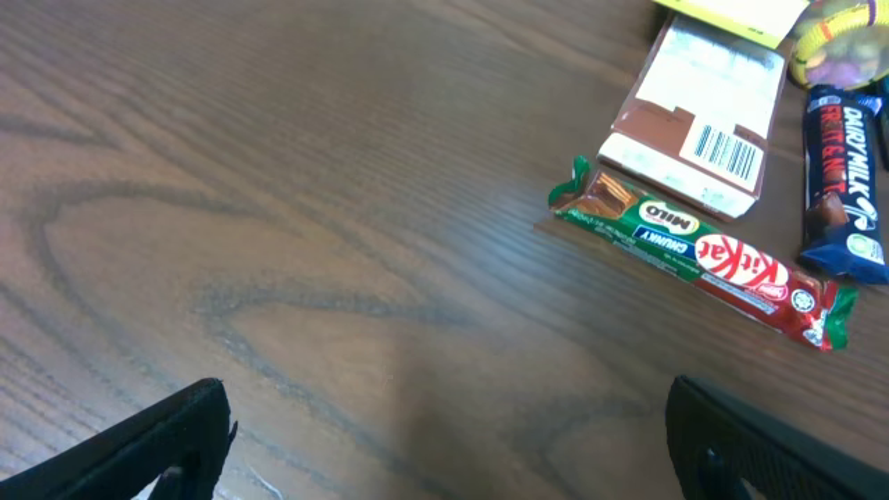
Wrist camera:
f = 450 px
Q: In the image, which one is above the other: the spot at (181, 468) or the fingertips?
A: The fingertips.
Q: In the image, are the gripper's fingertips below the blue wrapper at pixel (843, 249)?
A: Yes.
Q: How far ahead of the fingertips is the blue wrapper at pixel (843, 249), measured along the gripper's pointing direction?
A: 11.8 centimetres.
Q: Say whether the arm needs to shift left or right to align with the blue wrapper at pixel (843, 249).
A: Right.
